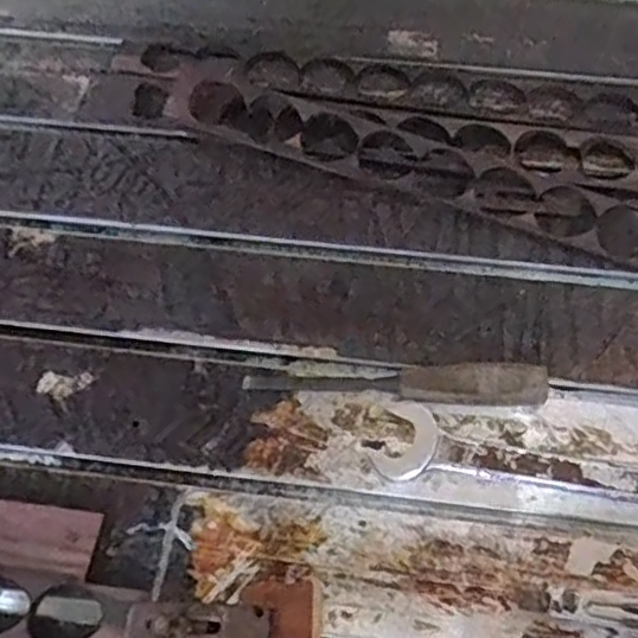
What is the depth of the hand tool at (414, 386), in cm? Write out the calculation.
Opposite edges: (242, 384), (549, 384)
Actual span across the view ≈ 23.2 cm
Span in the image = 549 - 242 = 307 px
Focal length ≈ 760 px
Distance from the camera = focal length * actual span / span in the image = 760 * 23.2 / 307 = 57.4 cm
